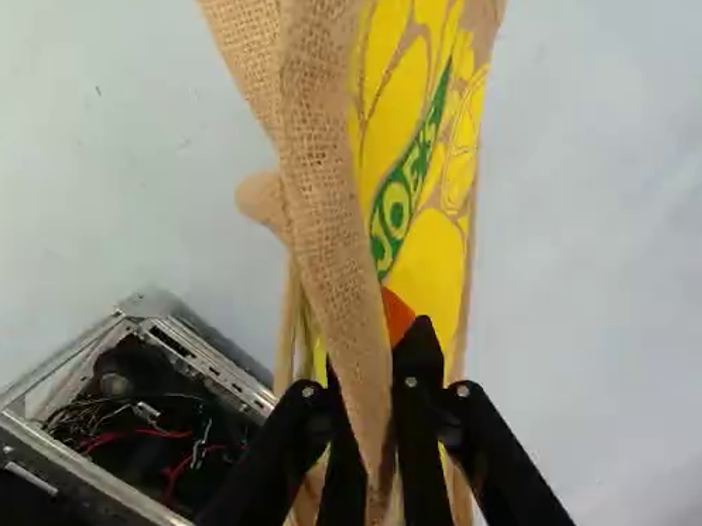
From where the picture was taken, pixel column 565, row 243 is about 58.5 centimetres away.
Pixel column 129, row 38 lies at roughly 53.9 centimetres from the camera.
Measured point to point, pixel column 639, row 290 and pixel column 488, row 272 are 30.4 centimetres apart.
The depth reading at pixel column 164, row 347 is 59.6 centimetres.
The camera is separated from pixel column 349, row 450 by 10.6 centimetres.
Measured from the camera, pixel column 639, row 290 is 60.5 centimetres away.
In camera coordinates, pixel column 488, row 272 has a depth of 61.7 centimetres.
